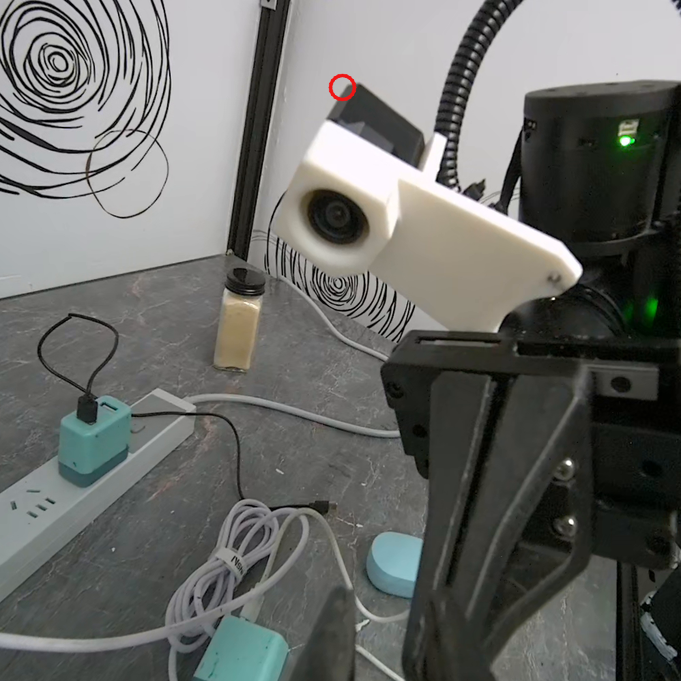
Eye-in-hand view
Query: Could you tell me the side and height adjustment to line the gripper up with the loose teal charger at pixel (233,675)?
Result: 8.6 cm to the left; 18.3 cm down
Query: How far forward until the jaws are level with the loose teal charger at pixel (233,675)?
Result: 8.5 cm
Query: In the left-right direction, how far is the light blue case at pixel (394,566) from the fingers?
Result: 0.4 cm to the right
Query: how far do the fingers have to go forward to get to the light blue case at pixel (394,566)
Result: 17.9 cm
